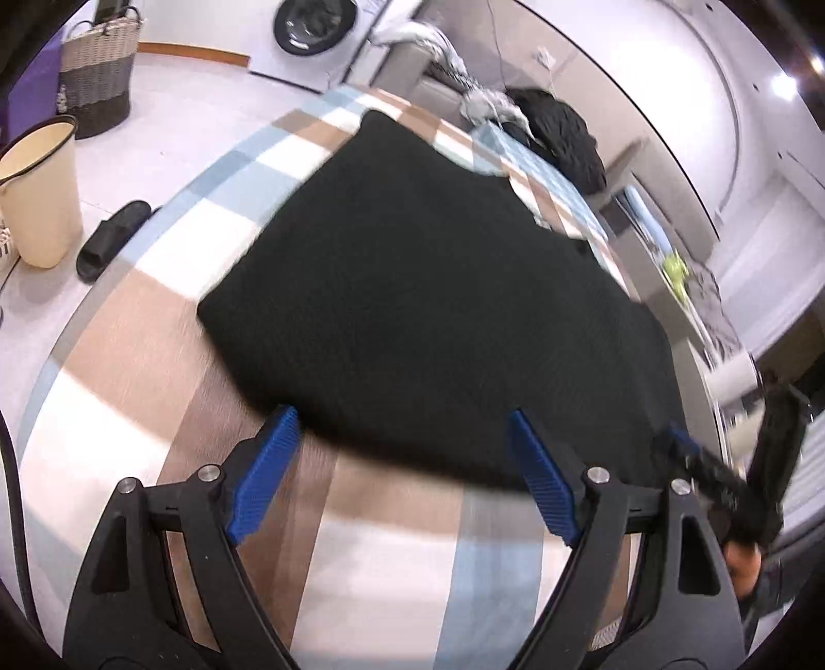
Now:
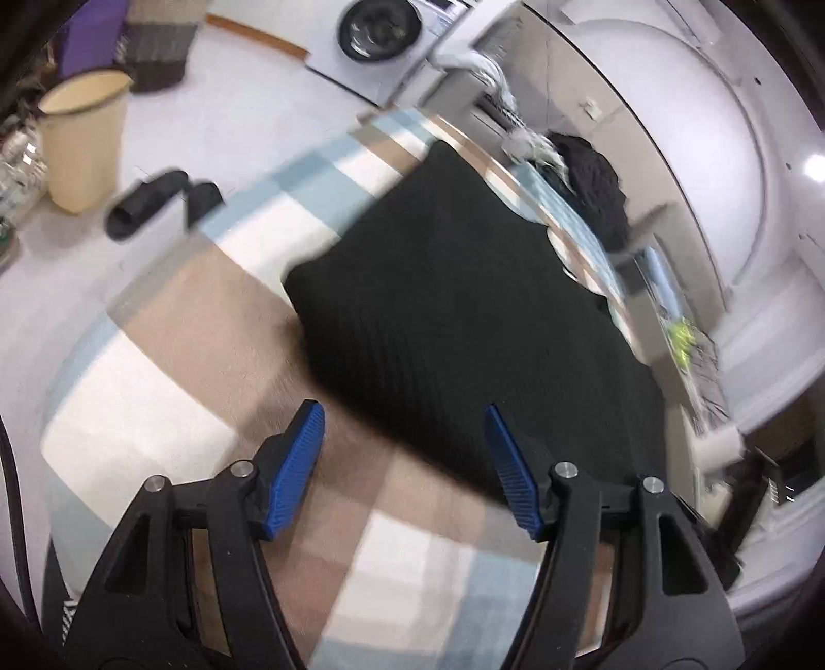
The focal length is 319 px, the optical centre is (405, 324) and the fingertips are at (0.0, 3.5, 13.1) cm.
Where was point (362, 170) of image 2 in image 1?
[288, 157]
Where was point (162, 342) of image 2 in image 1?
[96, 370]
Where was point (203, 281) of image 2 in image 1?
[126, 305]
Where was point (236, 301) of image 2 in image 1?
[160, 319]
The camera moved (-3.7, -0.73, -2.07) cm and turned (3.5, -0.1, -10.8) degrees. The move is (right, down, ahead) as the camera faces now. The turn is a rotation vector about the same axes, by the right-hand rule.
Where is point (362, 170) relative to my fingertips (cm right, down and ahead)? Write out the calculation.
In image 1: (288, 157)
Lens distortion: too large to triangulate
Estimated depth ~ 28.4 cm
Right of the camera ~ -4.1 cm
Down from the camera ~ -15.1 cm
From the fingertips = (right, down, depth) - fingertips = (-4.1, -15.1, 28.4) - (0.0, 3.5, 13.1) = (-4.1, -18.6, 15.3) cm
Would closing now pinch that exact spot? no
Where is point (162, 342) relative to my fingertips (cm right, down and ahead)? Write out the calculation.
In image 1: (96, 370)
Lens distortion: too large to triangulate
Estimated depth ~ 11.7 cm
Right of the camera ~ -11.4 cm
Down from the camera ~ 0.8 cm
From the fingertips = (right, down, depth) - fingertips = (-11.4, 0.8, 11.7) - (0.0, 3.5, 13.1) = (-11.4, -2.7, -1.4) cm
Would closing now pinch that exact spot? no
